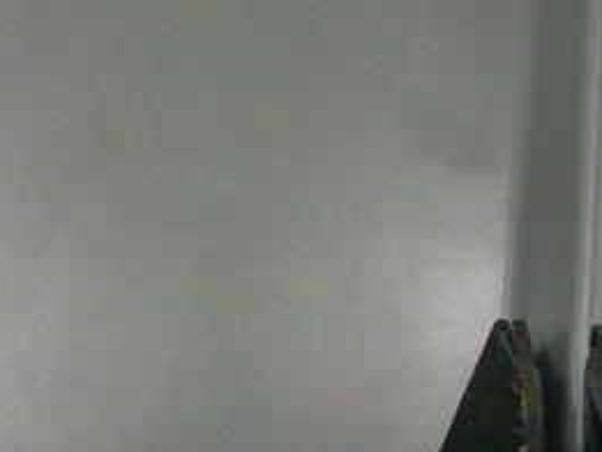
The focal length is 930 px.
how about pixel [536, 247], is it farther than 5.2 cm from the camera yes
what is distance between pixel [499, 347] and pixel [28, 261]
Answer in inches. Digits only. 2.5
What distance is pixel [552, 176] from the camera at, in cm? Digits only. 10.5
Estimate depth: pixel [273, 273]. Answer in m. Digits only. 0.117
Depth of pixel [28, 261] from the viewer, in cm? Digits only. 12.5
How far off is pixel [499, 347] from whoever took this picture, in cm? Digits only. 9.1
